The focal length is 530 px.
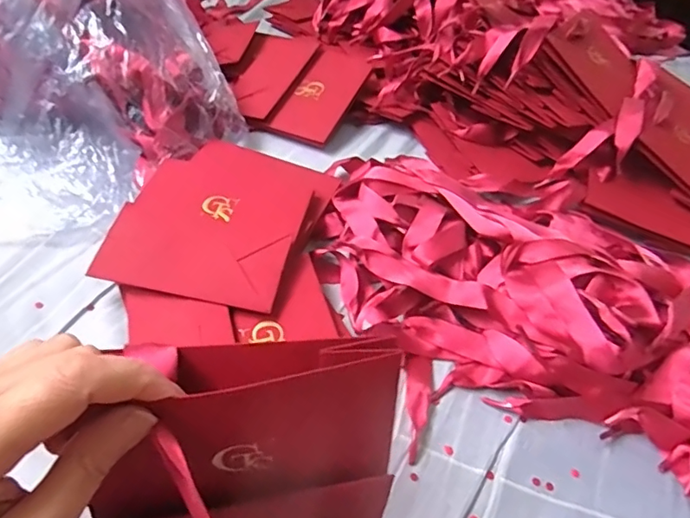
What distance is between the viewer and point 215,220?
427 millimetres

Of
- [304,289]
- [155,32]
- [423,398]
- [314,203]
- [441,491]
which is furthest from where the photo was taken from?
[155,32]

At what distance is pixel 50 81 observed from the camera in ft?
1.529

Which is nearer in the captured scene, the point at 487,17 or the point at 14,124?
the point at 14,124

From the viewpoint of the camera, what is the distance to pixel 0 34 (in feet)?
1.509

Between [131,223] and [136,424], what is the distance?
25.0 cm

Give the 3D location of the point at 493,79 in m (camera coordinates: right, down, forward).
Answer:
(0.153, -0.186, 0.543)

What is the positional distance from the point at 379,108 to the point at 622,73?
10.36 inches

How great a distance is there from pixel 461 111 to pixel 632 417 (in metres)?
0.371

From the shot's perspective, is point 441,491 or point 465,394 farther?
point 465,394

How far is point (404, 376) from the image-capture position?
363 mm

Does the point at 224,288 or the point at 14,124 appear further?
the point at 14,124

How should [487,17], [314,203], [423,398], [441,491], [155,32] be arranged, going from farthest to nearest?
[487,17] > [155,32] > [314,203] > [423,398] > [441,491]

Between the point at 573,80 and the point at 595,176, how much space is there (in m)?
0.107

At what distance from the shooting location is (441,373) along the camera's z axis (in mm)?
379

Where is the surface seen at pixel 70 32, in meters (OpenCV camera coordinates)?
(-0.242, -0.199, 0.463)

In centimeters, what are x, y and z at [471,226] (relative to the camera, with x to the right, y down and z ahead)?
(10.3, -2.6, 42.8)

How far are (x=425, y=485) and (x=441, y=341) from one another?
0.104 m

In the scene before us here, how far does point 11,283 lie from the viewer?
403mm

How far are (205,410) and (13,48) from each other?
0.426 meters

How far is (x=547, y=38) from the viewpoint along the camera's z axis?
1.699 ft

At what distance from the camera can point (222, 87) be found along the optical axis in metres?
0.535

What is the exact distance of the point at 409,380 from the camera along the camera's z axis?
0.358m
